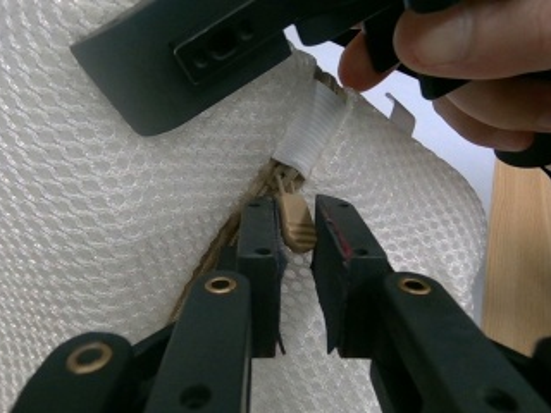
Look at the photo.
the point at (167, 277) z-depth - 138 mm.
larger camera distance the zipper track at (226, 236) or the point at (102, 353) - The zipper track at (226, 236).
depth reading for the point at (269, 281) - 76 mm.
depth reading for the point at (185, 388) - 47 mm.
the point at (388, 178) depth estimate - 146 mm.
